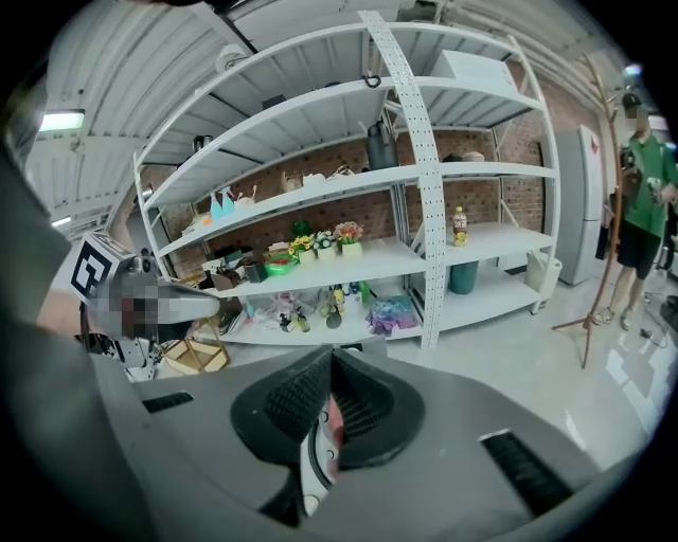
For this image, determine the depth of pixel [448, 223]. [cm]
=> About 118.1 centimeters.
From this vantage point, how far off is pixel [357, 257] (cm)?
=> About 94.4 centimeters.
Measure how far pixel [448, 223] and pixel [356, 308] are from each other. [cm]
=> About 107.3 centimeters.
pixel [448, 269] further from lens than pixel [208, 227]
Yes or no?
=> Yes.
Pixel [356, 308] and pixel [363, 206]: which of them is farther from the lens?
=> Pixel [363, 206].
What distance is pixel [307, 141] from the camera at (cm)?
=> About 94.0 centimeters.
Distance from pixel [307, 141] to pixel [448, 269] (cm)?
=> About 136.4 centimeters.
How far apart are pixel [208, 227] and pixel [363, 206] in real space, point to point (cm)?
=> About 110.8 centimeters.
